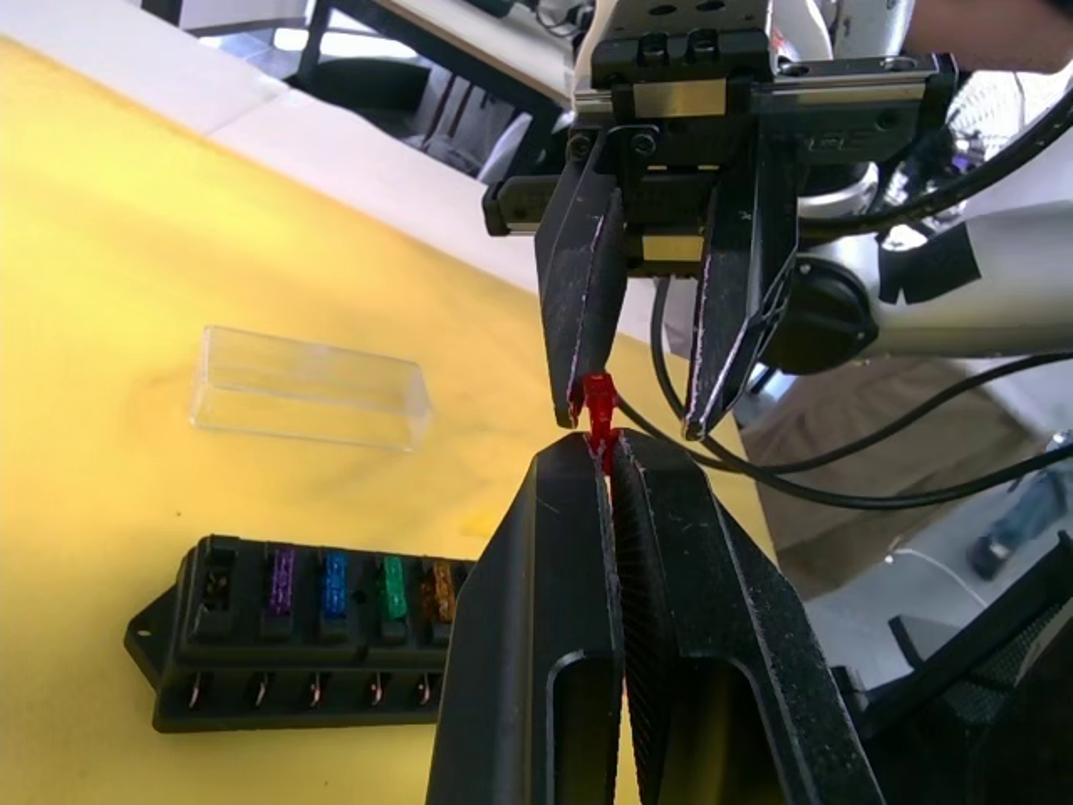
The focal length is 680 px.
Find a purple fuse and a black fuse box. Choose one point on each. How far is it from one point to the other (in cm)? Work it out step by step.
Purple fuse: pixel (280, 586), depth ≈ 17.9 cm
Black fuse box: pixel (270, 636), depth ≈ 16.9 cm
Difference in the image plane ≈ 1.0 cm
Depth difference = 17.9 - 16.9 = 1.0 cm
Distance = √(difference in the image plane² + depth difference²) = √(1.0² + 1.0²) = 1.4 cm
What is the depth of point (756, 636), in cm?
6.0
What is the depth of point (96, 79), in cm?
44.3
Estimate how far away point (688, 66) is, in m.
0.140
